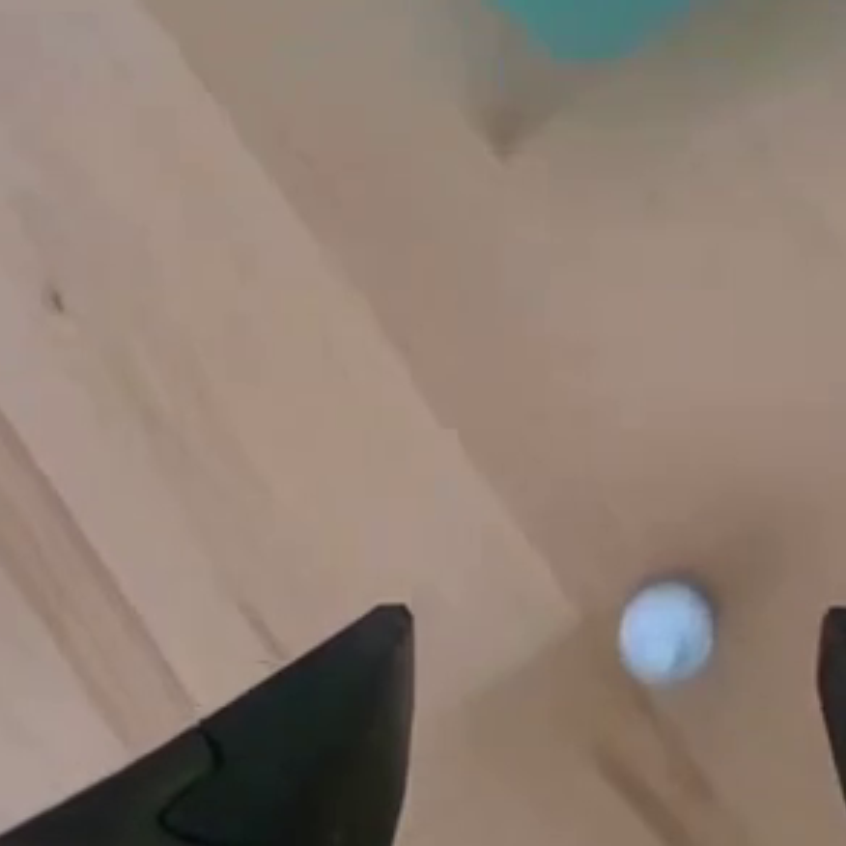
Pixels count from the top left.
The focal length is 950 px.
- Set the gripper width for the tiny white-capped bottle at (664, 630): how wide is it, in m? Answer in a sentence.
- In reality, the tiny white-capped bottle at (664, 630) is 0.018 metres wide.
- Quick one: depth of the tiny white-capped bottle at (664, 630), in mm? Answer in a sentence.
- Relative to the camera, the tiny white-capped bottle at (664, 630) sits at a depth of 177 millimetres.
